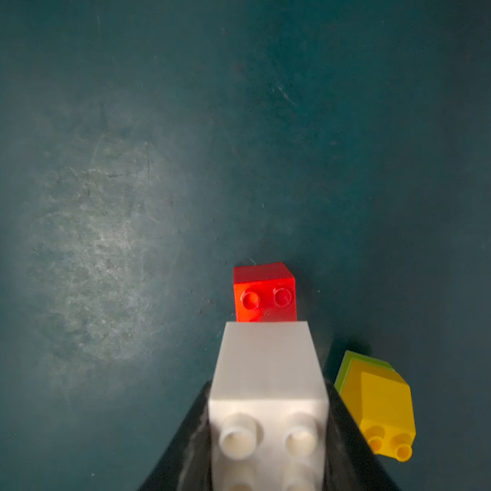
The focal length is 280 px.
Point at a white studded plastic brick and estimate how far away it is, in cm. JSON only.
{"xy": [269, 396], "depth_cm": 7.3}
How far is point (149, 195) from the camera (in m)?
0.169
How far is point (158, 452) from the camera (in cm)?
18.5
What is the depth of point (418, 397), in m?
0.207
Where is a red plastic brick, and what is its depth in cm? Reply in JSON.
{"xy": [263, 282], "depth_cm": 14.2}
